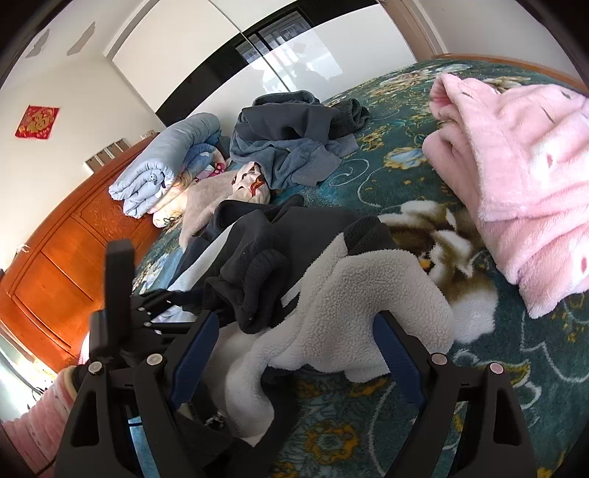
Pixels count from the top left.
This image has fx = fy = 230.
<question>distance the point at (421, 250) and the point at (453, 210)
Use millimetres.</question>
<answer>57 millimetres.</answer>
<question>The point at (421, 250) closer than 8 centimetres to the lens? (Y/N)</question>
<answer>N.</answer>
